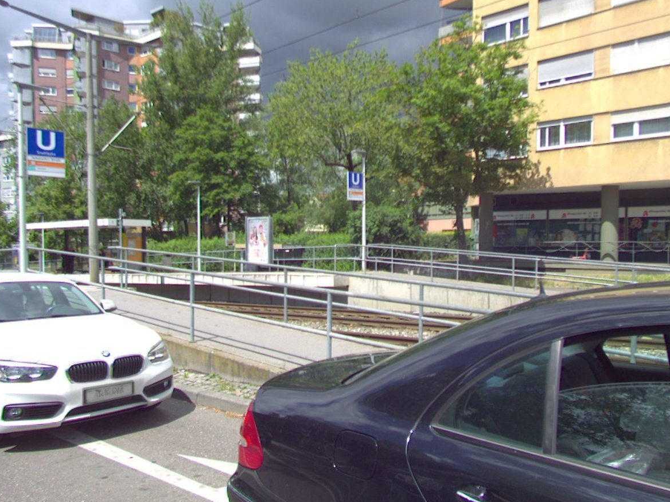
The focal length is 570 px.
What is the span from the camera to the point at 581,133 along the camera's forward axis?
30.6 metres

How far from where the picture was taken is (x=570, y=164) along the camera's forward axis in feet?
84.5

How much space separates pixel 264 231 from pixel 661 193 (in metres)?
18.5

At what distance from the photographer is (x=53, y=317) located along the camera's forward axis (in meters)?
5.48

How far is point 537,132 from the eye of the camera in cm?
2691

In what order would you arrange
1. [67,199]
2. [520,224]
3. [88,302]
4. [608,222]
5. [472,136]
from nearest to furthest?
1. [88,302]
2. [472,136]
3. [608,222]
4. [520,224]
5. [67,199]

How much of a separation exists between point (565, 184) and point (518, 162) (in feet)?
8.35

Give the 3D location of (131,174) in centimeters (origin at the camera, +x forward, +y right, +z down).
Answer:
(5252, -1876, -687)

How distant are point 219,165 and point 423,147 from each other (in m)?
29.9

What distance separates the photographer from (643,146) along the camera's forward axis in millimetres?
23718

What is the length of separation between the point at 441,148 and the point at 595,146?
21.5 feet

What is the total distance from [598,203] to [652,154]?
5155 mm

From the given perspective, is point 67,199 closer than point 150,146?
No

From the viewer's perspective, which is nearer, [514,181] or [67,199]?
[514,181]

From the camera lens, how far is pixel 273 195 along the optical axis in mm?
55104

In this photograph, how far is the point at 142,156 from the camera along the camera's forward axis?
5129 cm

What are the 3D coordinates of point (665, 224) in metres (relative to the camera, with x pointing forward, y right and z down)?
(27.04, 15.45, -1.18)

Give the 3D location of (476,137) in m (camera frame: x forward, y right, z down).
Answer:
(23.62, 5.81, -4.51)

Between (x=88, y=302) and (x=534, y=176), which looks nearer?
(x=88, y=302)

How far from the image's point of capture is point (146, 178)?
5436cm

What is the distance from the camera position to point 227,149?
174 ft

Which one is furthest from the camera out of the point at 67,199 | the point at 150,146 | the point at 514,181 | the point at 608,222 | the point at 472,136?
the point at 67,199

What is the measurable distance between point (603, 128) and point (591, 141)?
0.70 metres
